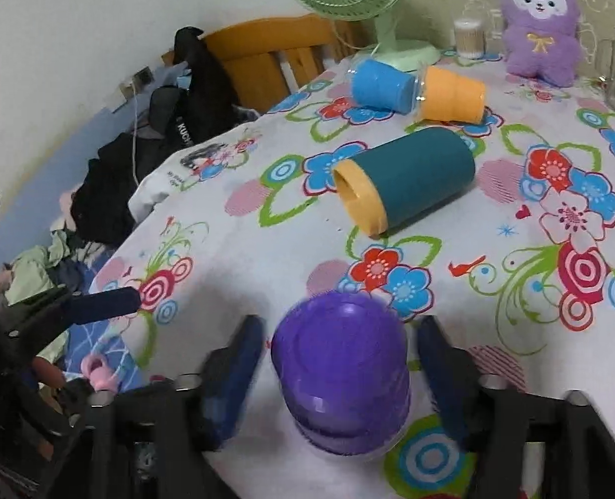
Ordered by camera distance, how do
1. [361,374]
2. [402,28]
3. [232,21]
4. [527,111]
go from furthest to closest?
[232,21]
[402,28]
[527,111]
[361,374]

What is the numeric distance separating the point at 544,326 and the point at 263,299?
0.692 ft

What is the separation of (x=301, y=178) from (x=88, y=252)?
3.742ft

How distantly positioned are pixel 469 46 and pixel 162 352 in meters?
0.651

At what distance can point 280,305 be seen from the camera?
0.774 feet

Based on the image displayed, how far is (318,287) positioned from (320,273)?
0.013 meters

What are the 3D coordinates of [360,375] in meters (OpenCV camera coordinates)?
(0.018, 0.045, 0.102)

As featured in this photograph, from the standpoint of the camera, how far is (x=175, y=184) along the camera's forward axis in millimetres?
566

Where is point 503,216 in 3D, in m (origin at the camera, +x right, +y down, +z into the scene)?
(0.160, -0.027, 0.215)

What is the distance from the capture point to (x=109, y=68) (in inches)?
38.09

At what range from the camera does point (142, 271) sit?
32.4 centimetres

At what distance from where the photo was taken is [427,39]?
497 millimetres

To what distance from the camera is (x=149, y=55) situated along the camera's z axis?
1065mm

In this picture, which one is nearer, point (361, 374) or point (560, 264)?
point (361, 374)

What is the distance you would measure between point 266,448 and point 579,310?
23.1 centimetres

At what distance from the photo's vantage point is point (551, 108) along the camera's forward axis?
28.2cm

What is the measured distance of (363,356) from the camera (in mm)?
105

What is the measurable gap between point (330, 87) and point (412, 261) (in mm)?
390

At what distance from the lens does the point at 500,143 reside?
0.267 m

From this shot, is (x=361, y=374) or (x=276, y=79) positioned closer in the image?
(x=361, y=374)

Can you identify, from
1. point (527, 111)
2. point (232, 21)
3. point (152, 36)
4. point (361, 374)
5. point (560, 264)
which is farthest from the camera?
point (152, 36)

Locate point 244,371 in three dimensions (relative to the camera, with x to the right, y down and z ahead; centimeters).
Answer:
(-2.1, 3.9, 9.2)

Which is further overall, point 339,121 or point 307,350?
point 339,121
